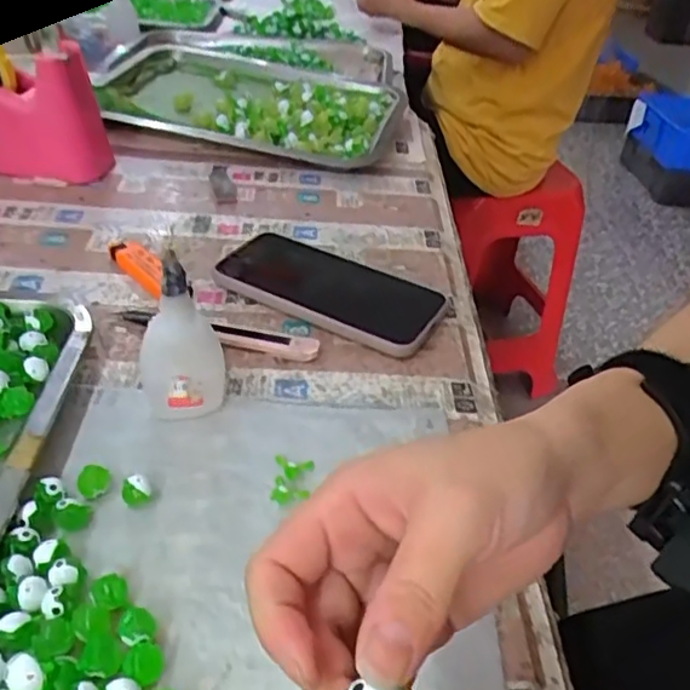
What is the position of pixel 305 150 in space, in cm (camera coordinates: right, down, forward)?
(-3.8, -19.0, 67.2)

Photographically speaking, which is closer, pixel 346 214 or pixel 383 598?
pixel 383 598

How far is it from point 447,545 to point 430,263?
38.0 centimetres

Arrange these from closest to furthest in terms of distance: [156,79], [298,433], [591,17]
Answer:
1. [298,433]
2. [156,79]
3. [591,17]

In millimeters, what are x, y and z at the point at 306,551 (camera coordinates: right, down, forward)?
(-11, 60, 202)

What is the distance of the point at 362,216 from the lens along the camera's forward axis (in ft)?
2.006

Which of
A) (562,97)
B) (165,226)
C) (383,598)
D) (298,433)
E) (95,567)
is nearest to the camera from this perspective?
(383,598)

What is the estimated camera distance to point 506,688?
28.3cm

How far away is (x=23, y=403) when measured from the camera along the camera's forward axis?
382 mm

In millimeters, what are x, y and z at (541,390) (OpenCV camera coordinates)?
(490, 113, 1715)

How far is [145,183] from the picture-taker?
643mm

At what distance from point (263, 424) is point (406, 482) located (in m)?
0.197

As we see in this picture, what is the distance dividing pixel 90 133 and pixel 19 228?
4.29 inches

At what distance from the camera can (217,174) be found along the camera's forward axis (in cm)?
64.7

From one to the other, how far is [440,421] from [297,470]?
0.307 ft

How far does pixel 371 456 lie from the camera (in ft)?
0.735

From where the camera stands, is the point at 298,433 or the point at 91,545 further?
the point at 298,433

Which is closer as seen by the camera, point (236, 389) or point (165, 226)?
point (236, 389)

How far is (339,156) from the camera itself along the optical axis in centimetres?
67.2

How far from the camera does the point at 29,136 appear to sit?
0.579m

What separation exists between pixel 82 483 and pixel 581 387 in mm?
239

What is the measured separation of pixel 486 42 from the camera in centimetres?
121.9

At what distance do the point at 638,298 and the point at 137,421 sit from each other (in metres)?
2.092
